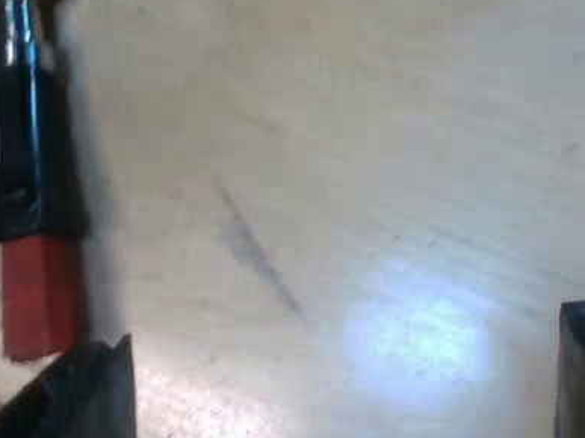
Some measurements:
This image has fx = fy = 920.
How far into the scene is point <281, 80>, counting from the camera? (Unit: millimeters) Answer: 357
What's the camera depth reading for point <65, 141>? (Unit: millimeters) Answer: 384
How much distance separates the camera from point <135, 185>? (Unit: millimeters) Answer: 371
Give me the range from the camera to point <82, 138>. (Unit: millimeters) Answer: 381
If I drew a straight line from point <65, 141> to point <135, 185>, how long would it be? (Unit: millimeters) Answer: 38
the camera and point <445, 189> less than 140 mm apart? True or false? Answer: False
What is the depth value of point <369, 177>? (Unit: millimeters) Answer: 341
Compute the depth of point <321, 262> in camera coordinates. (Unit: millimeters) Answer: 344
